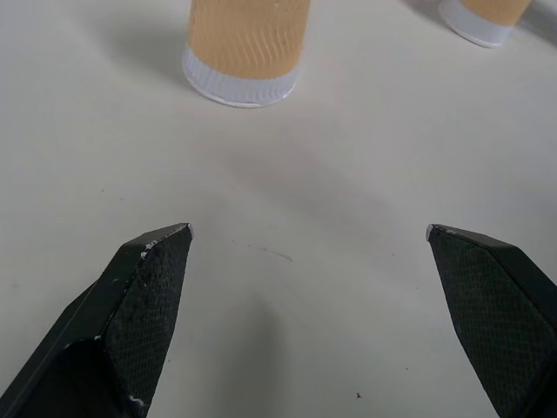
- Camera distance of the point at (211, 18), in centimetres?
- Roughly 16.7 cm
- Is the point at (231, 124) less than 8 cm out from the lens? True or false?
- False
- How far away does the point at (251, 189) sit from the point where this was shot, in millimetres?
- Roughly 176 mm
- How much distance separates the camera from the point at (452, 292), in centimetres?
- Roughly 9.0 cm
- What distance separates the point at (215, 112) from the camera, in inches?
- Roughly 7.9 in
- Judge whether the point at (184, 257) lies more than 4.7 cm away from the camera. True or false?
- True
